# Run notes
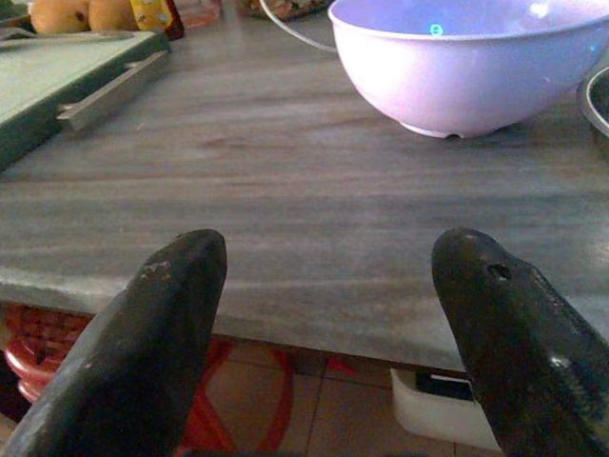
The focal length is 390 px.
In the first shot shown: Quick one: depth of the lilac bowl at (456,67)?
Approximately 15.5 centimeters
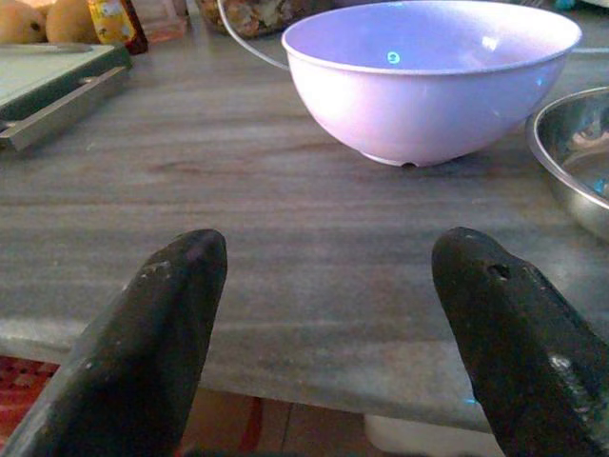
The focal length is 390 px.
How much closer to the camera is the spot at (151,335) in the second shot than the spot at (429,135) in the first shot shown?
15.1 centimeters
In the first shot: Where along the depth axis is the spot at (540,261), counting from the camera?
Approximately 14.4 centimeters
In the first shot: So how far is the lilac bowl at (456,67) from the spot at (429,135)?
Approximately 5.8 centimeters
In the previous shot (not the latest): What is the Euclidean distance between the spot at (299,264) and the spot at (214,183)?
Approximately 7.7 centimeters
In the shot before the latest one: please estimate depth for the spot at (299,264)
Approximately 15.7 centimeters
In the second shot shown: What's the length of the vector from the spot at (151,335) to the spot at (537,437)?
Approximately 6.2 centimeters
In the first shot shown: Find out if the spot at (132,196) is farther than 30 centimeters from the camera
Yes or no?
No
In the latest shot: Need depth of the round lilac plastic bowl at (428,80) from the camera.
Approximately 14.3 centimeters
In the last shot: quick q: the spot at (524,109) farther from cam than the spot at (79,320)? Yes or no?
Yes
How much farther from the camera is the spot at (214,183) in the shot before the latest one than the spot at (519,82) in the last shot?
5.4 centimeters
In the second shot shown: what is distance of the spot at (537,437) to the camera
Approximately 6.1 centimeters
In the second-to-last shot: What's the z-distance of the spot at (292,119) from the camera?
Approximately 24.7 centimeters
